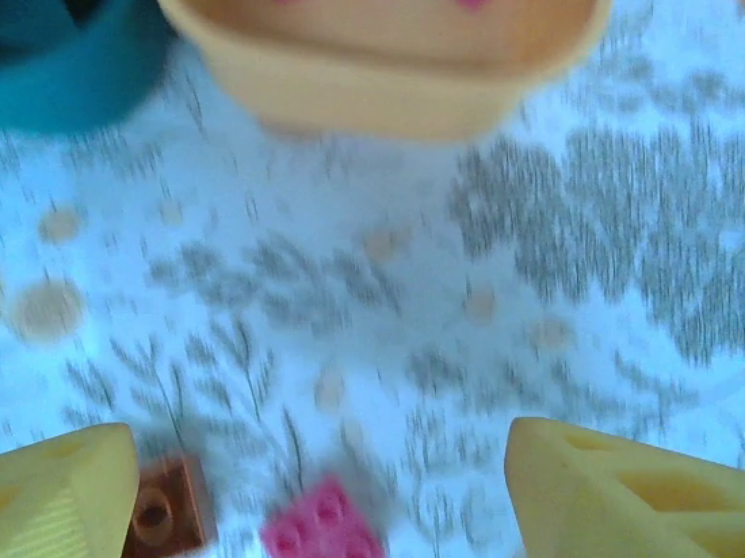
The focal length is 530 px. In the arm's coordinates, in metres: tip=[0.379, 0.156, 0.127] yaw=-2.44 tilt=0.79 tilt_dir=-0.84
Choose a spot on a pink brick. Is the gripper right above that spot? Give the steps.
Pink brick: pixel (325, 538)
Going straight down, the gripper lands at: (329, 442)
Offset right in the image ≈ -0.002 m
Offset up in the image ≈ -0.029 m
Image right, in the arm's axes = (cos(yaw), sin(yaw)) = (cos(-2.44), sin(-2.44)) = (-0.764, -0.645)
Image up, in the arm's axes = (-sin(yaw), cos(yaw)) = (0.645, -0.764)
Move = offset right × image right + offset up × image up = -0.002 × (-0.764, -0.645) + (-0.029) × (0.645, -0.764) = (-0.017, 0.023) m
Goal = tip + move = (0.379, 0.156) + (-0.017, 0.023) = (0.362, 0.179) m
Length of the move = √((-0.017)² + 0.023²) = 0.029 m
Lined up (within 0.02 m)? 0.029 ≥ 0.02, so no
